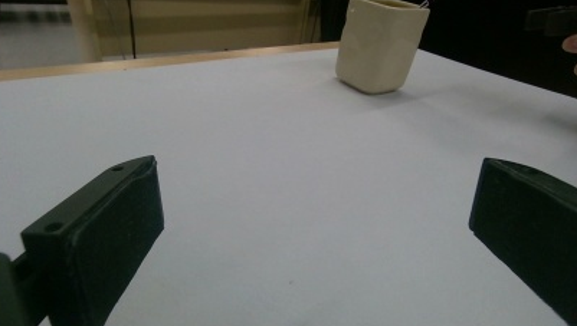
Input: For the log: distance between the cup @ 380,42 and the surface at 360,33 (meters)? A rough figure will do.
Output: About 0.03 m, straight-line.
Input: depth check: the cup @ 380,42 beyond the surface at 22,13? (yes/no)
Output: no
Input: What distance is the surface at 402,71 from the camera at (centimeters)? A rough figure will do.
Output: It's 42 cm away.
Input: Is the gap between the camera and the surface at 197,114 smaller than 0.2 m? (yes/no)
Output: no
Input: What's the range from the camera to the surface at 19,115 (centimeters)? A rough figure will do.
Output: Depth: 27 cm.
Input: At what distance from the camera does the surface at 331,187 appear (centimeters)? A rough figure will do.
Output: Approximately 25 cm.
